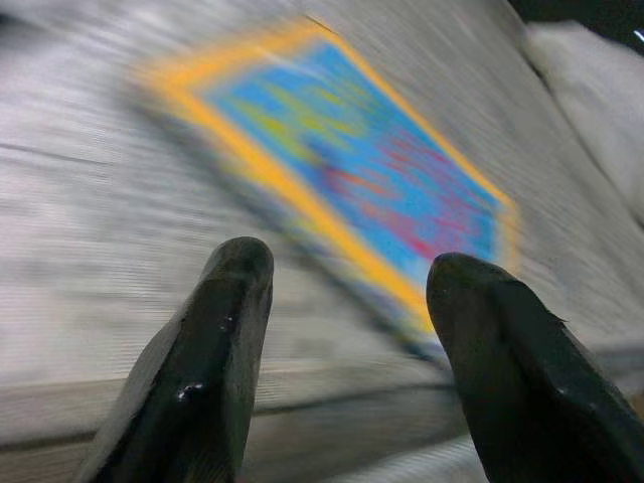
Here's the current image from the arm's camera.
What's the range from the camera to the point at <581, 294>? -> 272 mm
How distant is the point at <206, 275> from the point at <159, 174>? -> 61 mm
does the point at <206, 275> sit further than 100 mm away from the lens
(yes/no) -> no
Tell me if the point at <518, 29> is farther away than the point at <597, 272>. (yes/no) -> yes
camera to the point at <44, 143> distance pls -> 112 mm
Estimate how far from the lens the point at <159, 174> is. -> 129 mm
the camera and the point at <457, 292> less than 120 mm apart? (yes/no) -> yes
